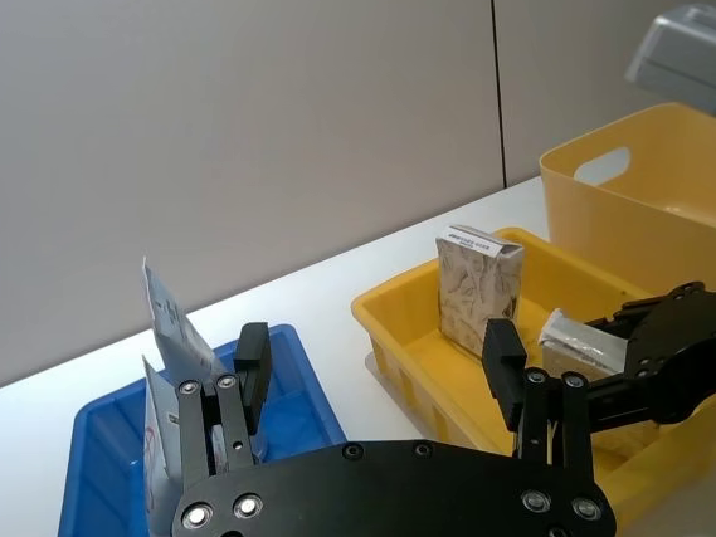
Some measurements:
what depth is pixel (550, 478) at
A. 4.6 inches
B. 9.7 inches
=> A
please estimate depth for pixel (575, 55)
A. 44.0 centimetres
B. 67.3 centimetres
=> B
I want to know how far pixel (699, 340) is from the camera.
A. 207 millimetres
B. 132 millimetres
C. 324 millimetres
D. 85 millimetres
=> A
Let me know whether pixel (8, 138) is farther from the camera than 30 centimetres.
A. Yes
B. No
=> A
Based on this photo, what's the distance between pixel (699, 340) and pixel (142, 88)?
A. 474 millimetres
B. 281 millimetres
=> A
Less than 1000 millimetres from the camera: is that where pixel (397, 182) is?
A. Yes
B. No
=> A
